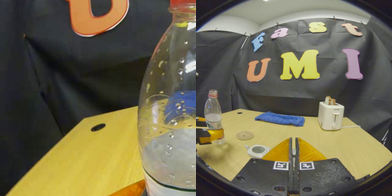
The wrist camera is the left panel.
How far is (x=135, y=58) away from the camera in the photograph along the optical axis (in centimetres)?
63.0

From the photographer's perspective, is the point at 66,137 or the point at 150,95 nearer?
the point at 150,95

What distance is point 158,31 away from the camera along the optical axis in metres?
0.566

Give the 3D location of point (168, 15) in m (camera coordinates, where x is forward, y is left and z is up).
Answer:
(0.536, -0.192, 0.293)

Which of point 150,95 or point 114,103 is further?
point 114,103

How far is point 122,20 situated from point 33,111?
54.1 cm

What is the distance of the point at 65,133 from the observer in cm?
91.3

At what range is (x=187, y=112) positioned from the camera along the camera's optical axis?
0.076 meters

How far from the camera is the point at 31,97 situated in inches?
33.00

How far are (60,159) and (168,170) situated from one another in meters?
0.441

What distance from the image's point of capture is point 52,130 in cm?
88.3

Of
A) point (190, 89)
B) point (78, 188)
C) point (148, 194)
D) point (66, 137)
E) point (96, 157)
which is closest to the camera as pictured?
point (190, 89)

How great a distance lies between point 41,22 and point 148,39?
0.486m

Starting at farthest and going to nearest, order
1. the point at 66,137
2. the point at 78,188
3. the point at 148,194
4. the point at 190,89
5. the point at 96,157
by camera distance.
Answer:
the point at 66,137 → the point at 96,157 → the point at 78,188 → the point at 148,194 → the point at 190,89

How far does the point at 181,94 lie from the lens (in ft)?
0.251

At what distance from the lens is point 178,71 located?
0.077 meters

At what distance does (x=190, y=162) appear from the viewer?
7.7cm

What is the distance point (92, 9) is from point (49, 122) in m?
0.542

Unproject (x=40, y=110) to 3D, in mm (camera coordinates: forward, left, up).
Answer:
(855, 262, -57)

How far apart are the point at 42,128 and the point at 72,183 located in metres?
0.540

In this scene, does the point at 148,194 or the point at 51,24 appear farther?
the point at 51,24

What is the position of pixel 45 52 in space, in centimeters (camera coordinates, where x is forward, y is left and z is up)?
(81.2, 24.0, 20.4)

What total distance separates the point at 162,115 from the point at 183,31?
1.79 inches
